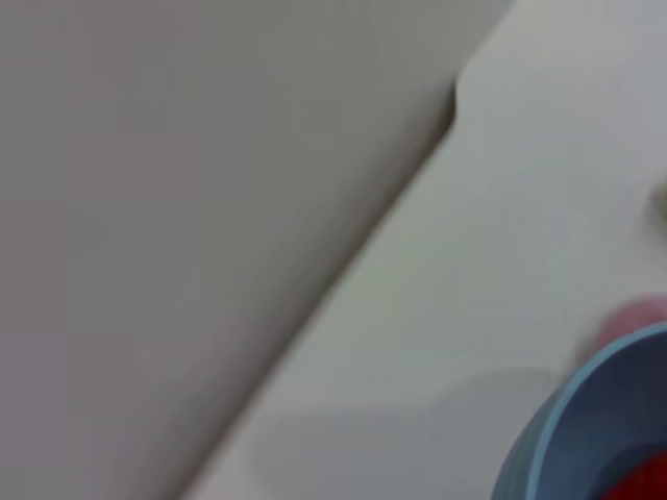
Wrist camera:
I'd like the distance from the camera to the spot at pixel column 238, row 405.
1) 16 in
2) 10 in
=> 1
What distance is the spot at pixel column 170, row 378 from the camera at?
1) 8 in
2) 14 in
3) 37 in
4) 23 in
=> 2
For this image, is the spot at pixel column 222, row 442 less than 7 in away from the camera?
1) No
2) Yes
=> 1
How far back from the spot at pixel column 154, row 75 is the spot at pixel column 665, row 267 along the optical axis?
1) 4 in
2) 3 in
3) 6 in
4) 2 in
=> 1
Hey, which is nearer the camera, the spot at pixel column 96, row 451 or the spot at pixel column 435, row 190?
1) the spot at pixel column 96, row 451
2) the spot at pixel column 435, row 190
=> 1
Q: distance between the spot at pixel column 222, row 442 and the spot at pixel column 154, row 75?
1) 18 in
2) 62 in
3) 33 in
4) 9 in
=> 4
